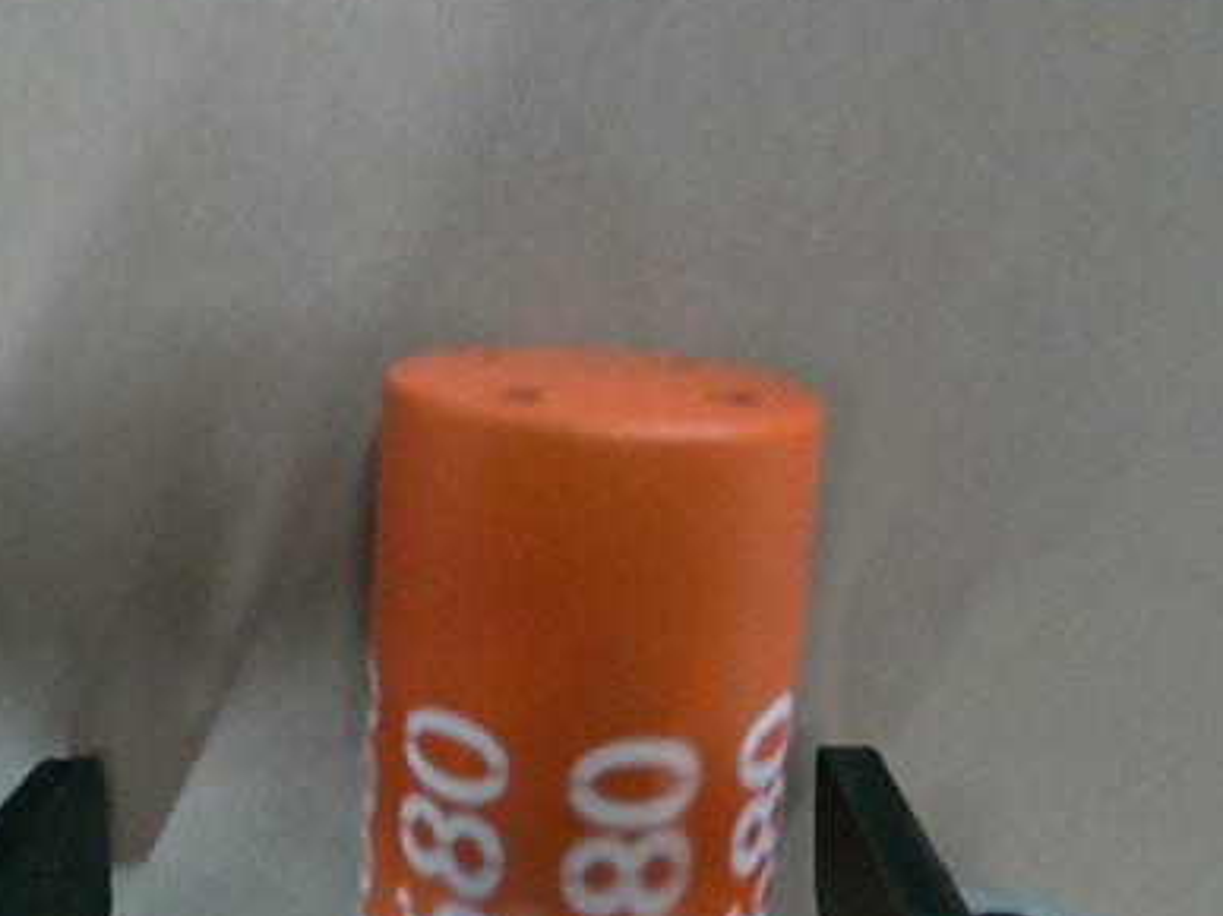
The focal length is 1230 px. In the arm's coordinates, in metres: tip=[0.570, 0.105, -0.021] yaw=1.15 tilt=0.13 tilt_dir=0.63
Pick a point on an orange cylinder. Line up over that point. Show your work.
Orange cylinder: pixel (592, 510)
Spot straight below the gripper: (467, 782)
Error right in the image ≈ 0.010 m
Error up in the image ≈ 0.053 m
Image right, in the arm's axes = (cos(yaw), sin(yaw)) = (cos(1.15), sin(1.15)) = (0.408, 0.913)
Image up, in the arm's axes = (-sin(yaw), cos(yaw)) = (-0.913, 0.408)
Move = error right × image right + error up × image up = 0.010 × (0.408, 0.913) + 0.053 × (-0.913, 0.408) = (-0.044, 0.031) m
Target = tip + move = (0.570, 0.105) + (-0.044, 0.031) = (0.526, 0.136) m
Distance to move = √((-0.044)² + 0.031²) = 0.054 m
Lined up to begin with (within 0.02 m)? 0.054 ≥ 0.02, so no
